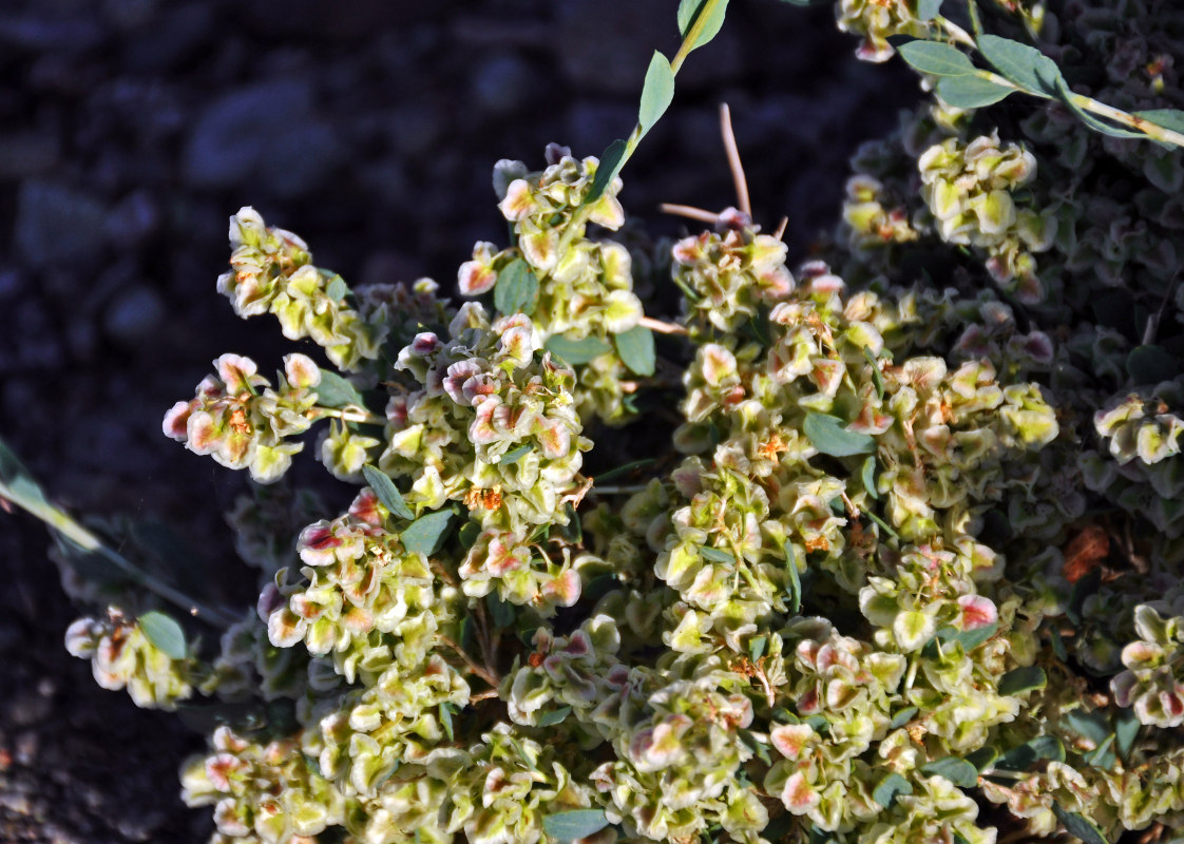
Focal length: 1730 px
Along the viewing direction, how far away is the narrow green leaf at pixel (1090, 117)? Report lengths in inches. 9.7 inches
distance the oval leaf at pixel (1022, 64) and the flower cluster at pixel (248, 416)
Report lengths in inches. 4.8 inches
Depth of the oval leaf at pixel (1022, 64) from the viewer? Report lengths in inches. 9.7 inches
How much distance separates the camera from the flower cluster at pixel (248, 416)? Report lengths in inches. 9.7 inches
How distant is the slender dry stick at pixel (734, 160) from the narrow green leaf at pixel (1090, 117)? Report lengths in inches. 2.3 inches
